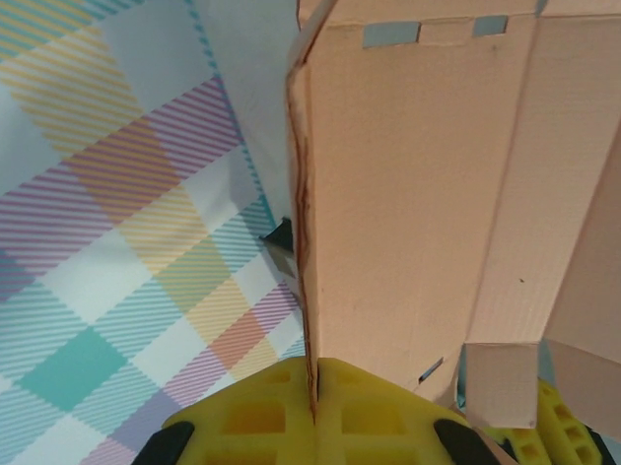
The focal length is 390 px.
Prompt: Depth reading at the point at column 190, row 124, in cm? No need to be exact. Format: JSON
Response: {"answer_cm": 42}

Prompt: Find the depth of the point at column 104, row 12. I need it in cm. No need to be exact. Format: JSON
Response: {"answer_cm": 33}

Prompt: Compute the norm of the vector from the point at column 91, row 213 to the point at column 32, row 226. I need it in cm. No need to be exact. Format: JSON
Response: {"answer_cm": 5}

Prompt: Checking: how far is the point at column 251, row 14 from the point at column 190, row 124, in cm? No need to be exact. Format: JSON
Response: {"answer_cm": 16}

